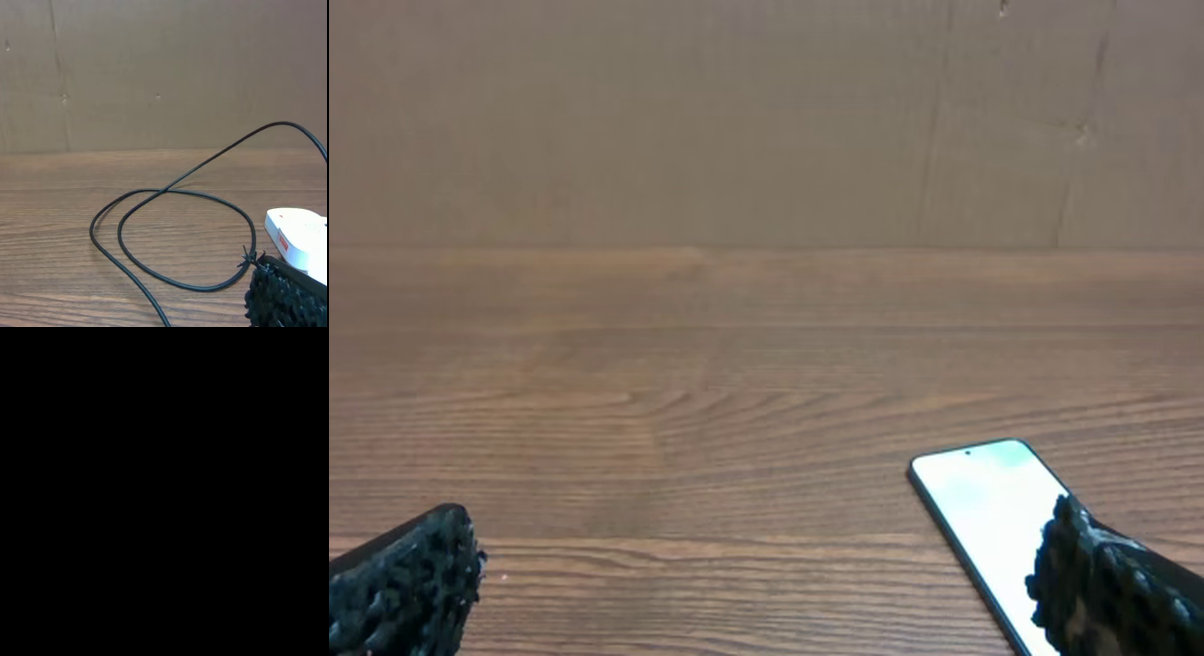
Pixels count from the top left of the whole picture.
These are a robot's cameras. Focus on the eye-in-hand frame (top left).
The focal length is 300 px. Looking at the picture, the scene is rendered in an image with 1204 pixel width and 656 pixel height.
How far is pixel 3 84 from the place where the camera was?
0.553 metres

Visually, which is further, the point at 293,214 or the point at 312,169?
the point at 312,169

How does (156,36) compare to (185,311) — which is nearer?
(185,311)

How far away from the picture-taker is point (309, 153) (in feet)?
2.057

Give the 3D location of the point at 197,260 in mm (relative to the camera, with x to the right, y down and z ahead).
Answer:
(38, 113, 352)

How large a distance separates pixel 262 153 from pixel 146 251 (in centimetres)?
36.2

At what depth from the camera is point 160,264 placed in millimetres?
344

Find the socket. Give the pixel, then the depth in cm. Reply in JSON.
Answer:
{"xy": [320, 240], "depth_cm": 32.4}

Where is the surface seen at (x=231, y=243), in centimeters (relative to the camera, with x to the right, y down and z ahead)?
(8.1, 9.8, 38.3)

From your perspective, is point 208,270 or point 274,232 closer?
point 208,270

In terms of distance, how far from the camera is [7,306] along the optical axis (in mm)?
280

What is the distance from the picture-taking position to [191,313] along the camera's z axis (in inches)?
11.40

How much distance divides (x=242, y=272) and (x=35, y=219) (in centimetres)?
28.2

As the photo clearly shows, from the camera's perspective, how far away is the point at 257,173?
0.550 metres

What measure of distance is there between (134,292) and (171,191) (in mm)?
204

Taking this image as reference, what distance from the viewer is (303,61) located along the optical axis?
0.587 m

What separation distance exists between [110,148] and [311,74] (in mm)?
410

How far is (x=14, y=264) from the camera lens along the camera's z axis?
1.080ft
